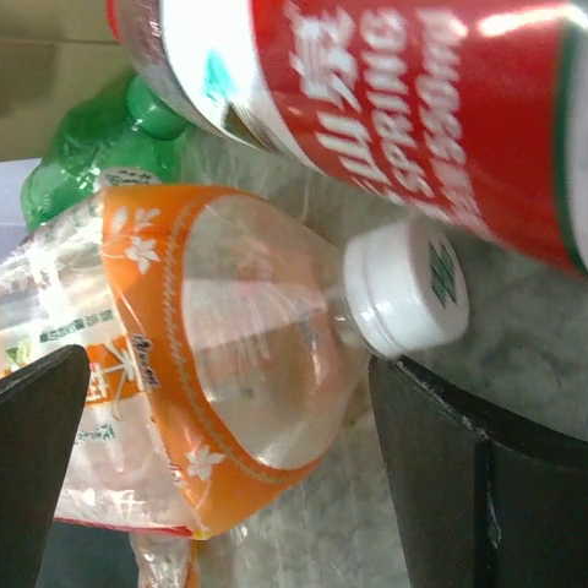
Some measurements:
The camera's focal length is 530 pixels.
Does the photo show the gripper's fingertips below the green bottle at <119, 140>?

Yes

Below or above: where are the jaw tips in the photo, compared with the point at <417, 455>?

Above

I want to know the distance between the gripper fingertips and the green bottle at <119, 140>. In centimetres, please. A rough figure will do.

Around 16cm

